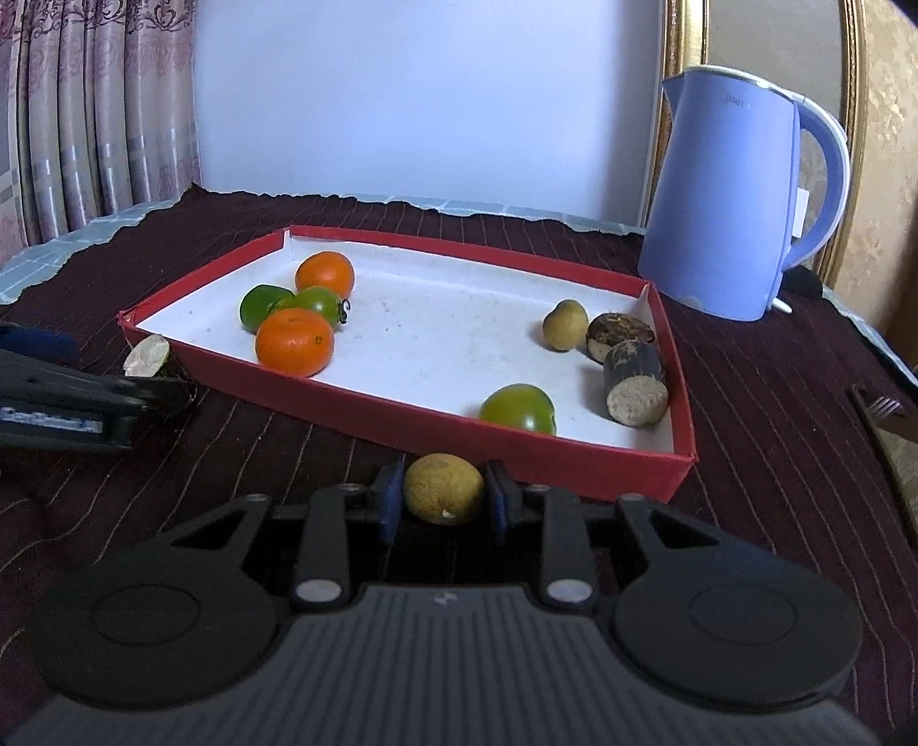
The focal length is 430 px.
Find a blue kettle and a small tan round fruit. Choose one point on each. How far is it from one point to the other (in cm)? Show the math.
Blue kettle: at (729, 201), depth ≈ 29.9 cm
Small tan round fruit: at (442, 488), depth ≈ 12.9 cm
Difference across the image ≈ 31.3 cm
Depth difference = 29.9 - 12.9 = 17.0 cm
Distance = √(difference across the image² + depth difference²) = √(31.3² + 17.0²) = 35.6 cm
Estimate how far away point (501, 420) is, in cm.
17.2
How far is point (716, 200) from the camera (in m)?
0.306
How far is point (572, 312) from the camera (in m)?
0.249
